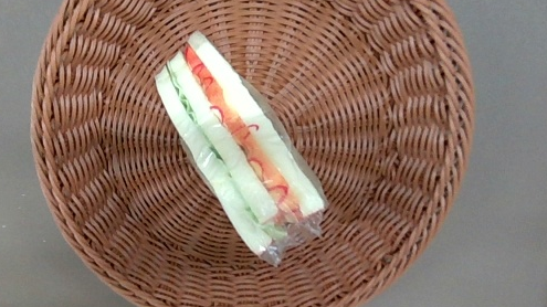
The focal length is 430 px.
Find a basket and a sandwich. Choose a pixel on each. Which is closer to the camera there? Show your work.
Basket: at (381, 240), depth ≈ 32.6 cm
Sandwich: at (239, 151), depth ≈ 24.0 cm
Compare the depths: 24.0 < 32.6
Closer: sandwich
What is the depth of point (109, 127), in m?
0.326
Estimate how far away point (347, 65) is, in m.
0.305
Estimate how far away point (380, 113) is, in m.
0.316
